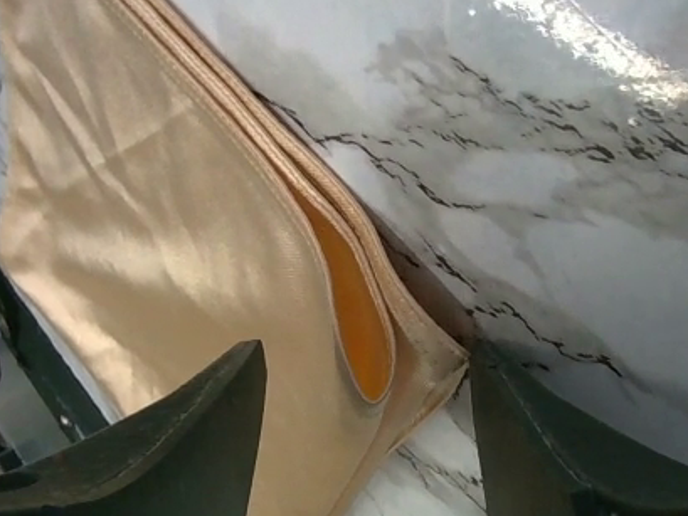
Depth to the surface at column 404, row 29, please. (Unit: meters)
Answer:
0.13
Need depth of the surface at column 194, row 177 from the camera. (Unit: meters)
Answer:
0.22
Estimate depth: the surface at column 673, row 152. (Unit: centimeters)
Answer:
10
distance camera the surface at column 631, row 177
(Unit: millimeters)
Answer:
106
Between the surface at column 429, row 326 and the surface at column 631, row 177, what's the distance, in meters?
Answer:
0.06
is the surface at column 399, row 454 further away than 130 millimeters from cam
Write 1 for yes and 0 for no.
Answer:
1
